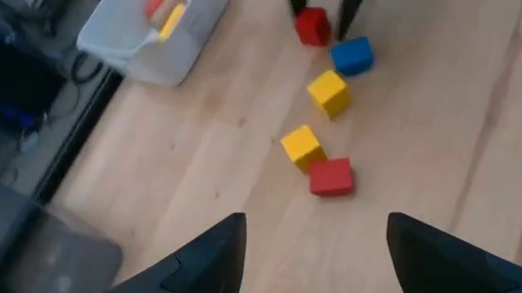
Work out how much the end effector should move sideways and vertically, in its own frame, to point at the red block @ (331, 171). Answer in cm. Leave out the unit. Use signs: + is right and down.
3.3, 4.4
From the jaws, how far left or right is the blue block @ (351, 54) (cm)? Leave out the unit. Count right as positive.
5.9
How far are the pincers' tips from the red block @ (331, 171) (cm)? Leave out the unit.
18.8
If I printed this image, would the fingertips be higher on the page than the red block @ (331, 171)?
no
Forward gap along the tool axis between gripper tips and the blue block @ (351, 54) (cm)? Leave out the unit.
25.8
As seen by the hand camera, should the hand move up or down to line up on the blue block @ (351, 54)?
up
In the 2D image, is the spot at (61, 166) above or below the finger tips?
above
